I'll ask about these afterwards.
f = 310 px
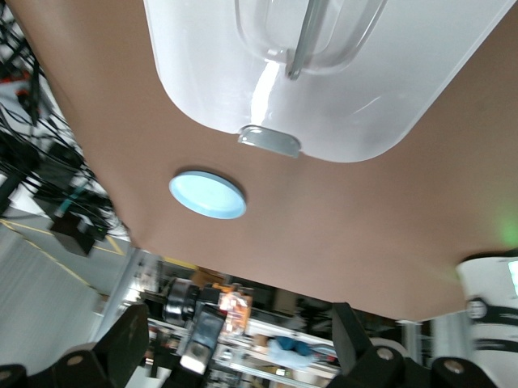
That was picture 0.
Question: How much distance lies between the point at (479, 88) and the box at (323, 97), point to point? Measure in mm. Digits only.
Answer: 253

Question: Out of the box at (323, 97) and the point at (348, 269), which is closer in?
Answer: box at (323, 97)

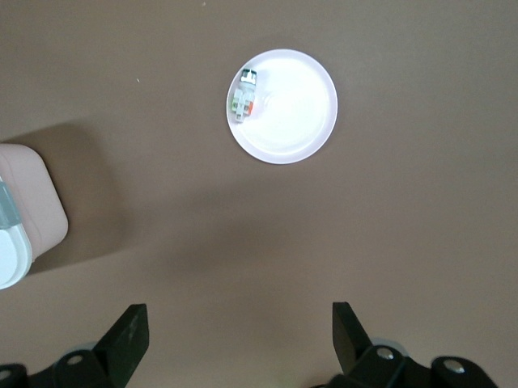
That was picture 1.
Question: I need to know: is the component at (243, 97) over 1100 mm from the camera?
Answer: No.

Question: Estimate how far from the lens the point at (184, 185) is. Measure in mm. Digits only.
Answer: 574

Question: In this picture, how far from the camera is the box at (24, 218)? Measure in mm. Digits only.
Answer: 474

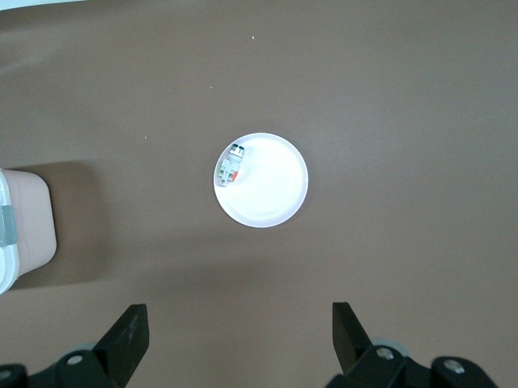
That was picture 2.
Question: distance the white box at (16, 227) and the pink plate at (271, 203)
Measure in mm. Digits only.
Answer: 452

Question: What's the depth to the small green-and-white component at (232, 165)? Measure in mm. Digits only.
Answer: 596

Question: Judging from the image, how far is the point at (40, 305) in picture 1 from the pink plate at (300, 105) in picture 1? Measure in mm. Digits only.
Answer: 658

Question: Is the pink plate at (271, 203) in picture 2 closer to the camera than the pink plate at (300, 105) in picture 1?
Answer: No.

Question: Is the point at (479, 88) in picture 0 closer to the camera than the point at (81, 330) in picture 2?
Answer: Yes.

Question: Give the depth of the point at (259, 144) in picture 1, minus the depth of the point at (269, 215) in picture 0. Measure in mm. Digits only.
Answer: -234

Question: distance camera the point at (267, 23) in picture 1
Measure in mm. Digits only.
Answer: 512

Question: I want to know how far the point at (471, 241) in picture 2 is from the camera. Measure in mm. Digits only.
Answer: 611

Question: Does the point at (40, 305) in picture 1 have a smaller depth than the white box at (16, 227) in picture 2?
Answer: No.

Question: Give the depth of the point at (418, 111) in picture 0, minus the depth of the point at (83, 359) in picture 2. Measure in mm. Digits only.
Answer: 154

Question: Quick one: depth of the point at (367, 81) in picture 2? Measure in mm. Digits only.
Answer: 611

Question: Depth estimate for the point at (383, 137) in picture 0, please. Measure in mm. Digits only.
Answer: 287

